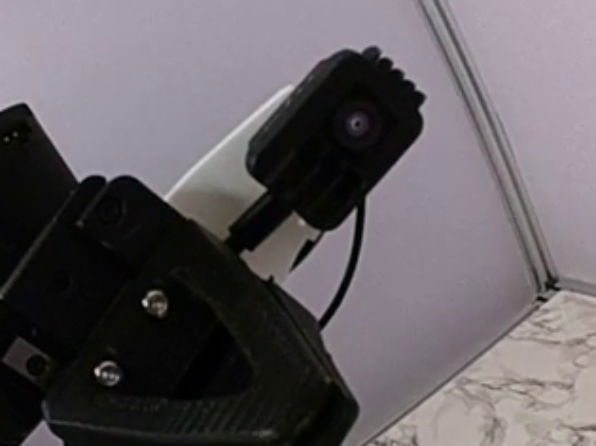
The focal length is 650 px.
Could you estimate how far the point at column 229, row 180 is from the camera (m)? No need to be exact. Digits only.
0.20
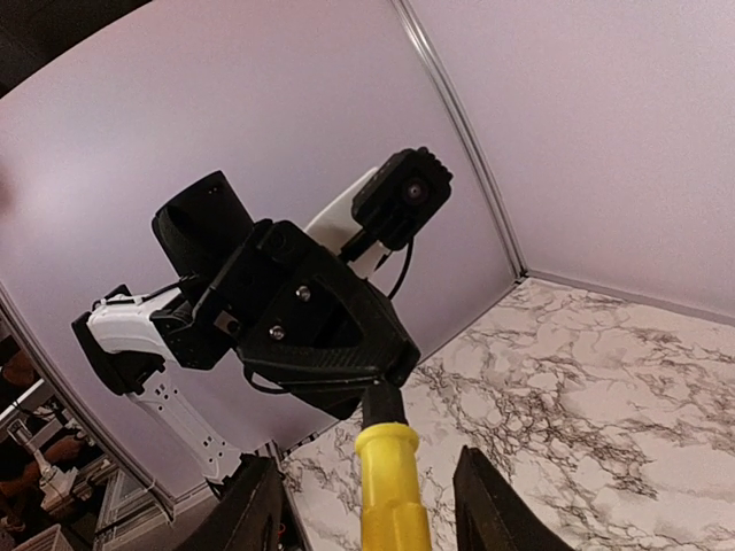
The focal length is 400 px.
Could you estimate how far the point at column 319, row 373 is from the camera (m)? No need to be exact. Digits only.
0.15
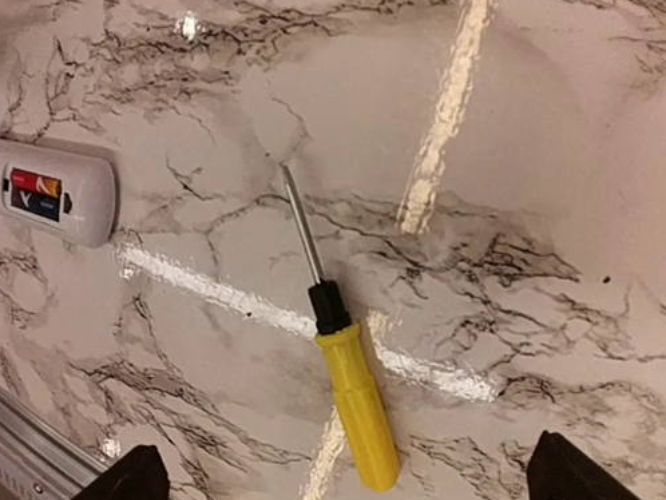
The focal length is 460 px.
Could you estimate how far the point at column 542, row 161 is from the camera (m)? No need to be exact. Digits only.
0.16
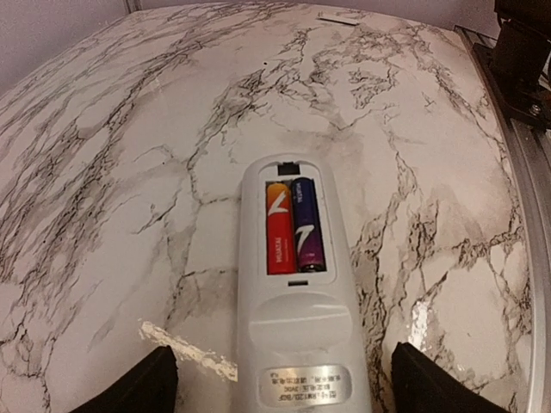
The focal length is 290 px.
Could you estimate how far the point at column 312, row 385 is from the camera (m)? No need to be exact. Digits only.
0.08
